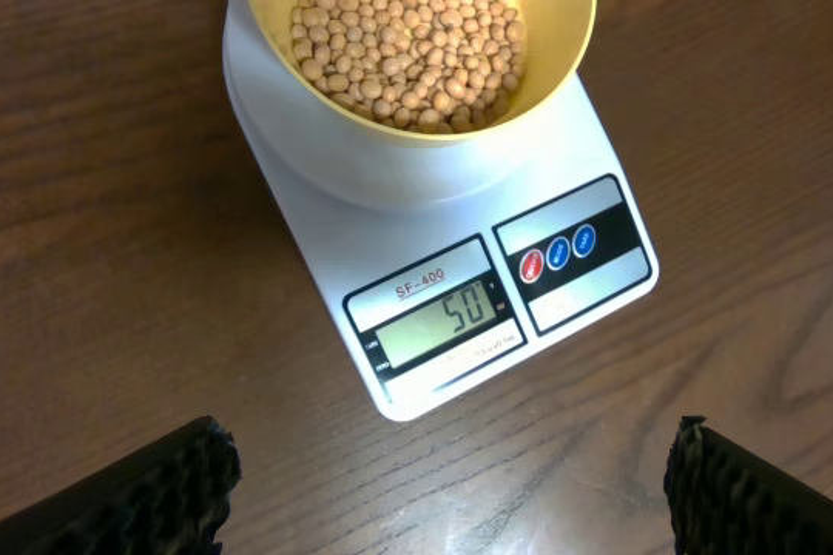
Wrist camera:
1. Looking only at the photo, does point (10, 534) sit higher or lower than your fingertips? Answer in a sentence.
Point (10, 534) is lower in the photo.
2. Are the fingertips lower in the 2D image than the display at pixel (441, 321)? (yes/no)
Yes.
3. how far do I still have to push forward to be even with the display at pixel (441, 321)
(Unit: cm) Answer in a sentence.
Looking down the gripper's axis, the fingertips are behind the display at pixel (441, 321) by 12.1 cm.
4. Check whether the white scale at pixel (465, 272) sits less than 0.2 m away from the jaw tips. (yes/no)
Yes
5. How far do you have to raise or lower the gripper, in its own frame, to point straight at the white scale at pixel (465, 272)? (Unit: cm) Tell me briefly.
You'd move 2.4 cm down.
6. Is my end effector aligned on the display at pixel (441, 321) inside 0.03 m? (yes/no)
No
